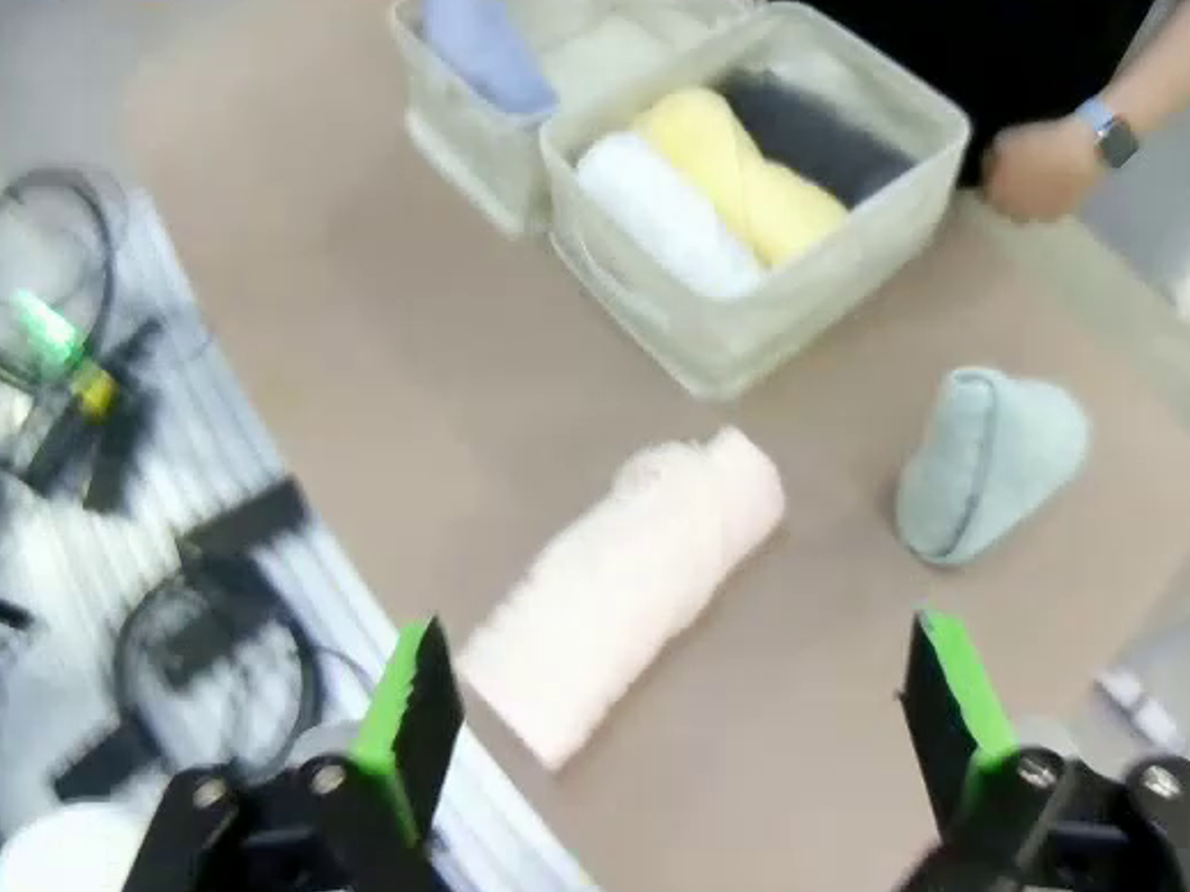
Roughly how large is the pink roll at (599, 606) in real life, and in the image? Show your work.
Actual size ≈ 24.2 cm
Edges: (500, 719), (748, 439)
Apparent size = √((748 - 500)² + (719 - 439)²) = 374 px
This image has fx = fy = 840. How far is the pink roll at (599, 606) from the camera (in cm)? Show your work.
Distance = focal length × actual size / apparent size = 840 × 24.2 / 374 = 54.4 cm
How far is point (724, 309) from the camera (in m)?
0.527
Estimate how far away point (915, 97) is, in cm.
64.3
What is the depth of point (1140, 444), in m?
0.641
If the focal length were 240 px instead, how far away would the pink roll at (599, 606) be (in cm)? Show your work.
Distance = focal length × actual size / apparent size = 240 × 24.2 / 374 = 15.5 cm
